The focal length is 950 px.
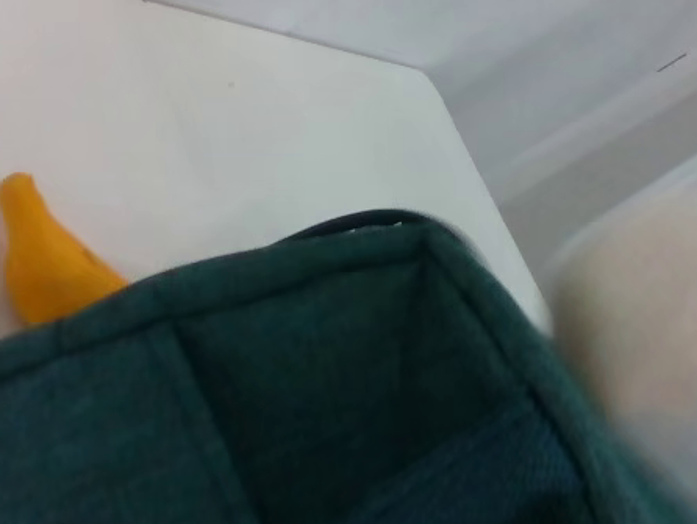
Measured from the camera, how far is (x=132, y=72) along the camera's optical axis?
1.670 ft

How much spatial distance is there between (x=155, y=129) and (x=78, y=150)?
6.3cm

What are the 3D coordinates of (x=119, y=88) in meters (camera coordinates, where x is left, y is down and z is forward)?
(0.116, -0.088, 0.495)

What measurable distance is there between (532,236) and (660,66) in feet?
1.643

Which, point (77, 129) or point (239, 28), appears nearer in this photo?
point (77, 129)

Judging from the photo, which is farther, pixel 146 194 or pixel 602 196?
pixel 602 196

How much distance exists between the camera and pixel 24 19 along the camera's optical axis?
0.461 metres

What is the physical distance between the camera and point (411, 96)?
825mm

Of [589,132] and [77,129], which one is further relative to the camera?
[589,132]

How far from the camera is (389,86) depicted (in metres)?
0.793

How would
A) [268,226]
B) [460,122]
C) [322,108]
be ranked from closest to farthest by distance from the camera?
[268,226] < [322,108] < [460,122]

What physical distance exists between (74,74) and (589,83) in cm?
84.4

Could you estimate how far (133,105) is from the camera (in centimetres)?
49.8

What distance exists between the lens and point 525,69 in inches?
39.48

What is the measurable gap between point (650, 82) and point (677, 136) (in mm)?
287

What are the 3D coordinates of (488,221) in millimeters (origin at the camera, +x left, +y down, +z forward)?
(-124, -36, 840)

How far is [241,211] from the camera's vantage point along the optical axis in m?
0.532

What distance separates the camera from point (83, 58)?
1.582 feet

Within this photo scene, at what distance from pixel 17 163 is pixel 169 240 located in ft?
0.273

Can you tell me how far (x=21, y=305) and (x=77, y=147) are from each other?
0.345 ft

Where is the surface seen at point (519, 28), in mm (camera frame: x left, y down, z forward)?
(-156, -211, 871)

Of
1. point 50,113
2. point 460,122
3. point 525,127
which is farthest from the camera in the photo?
point 525,127

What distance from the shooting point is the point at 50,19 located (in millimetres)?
476
